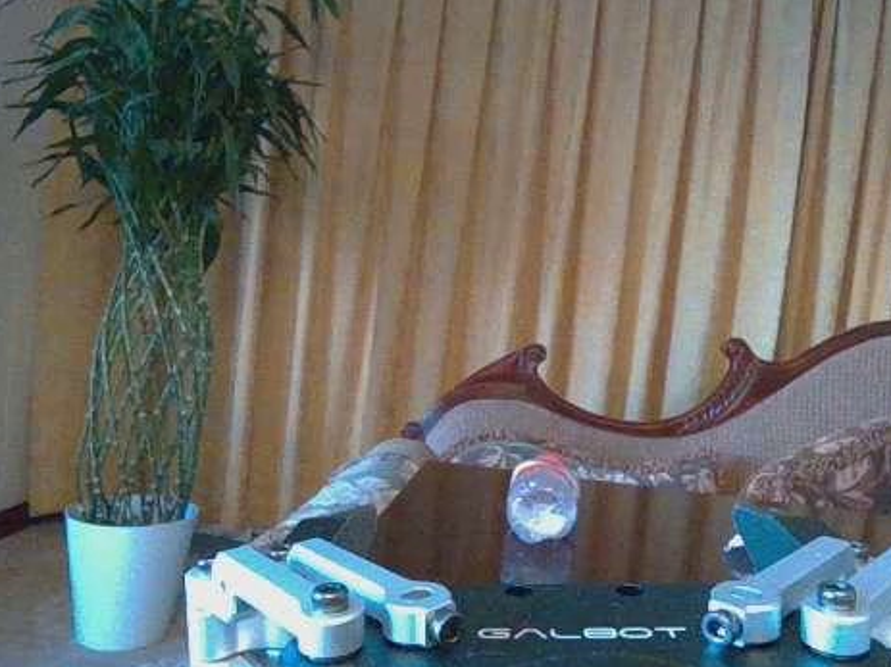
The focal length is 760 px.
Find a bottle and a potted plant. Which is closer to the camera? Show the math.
Bottle: at (543, 489), depth ≈ 68.6 cm
Potted plant: at (172, 98), depth ≈ 189.8 cm
Compare the depths: 68.6 < 189.8
Closer to the camera: bottle
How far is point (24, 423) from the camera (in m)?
2.714
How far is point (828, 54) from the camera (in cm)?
259.4
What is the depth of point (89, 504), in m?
1.944
